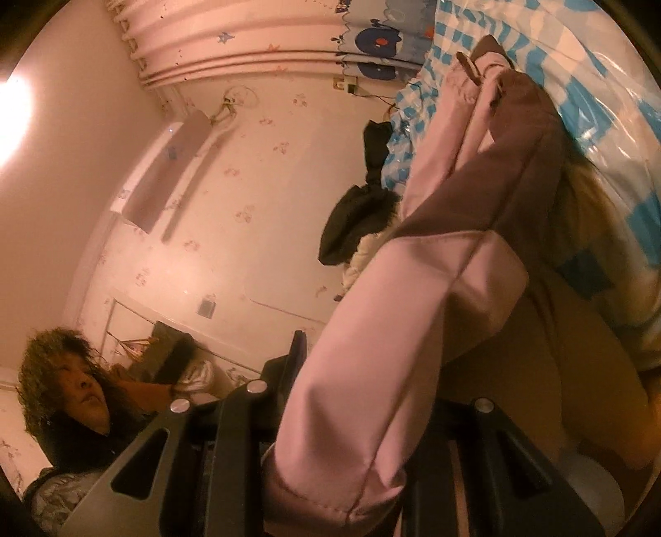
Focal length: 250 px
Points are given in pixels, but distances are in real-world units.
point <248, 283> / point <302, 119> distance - 118.5 centimeters
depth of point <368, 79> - 115.0 centimeters
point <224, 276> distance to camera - 115.2 centimeters
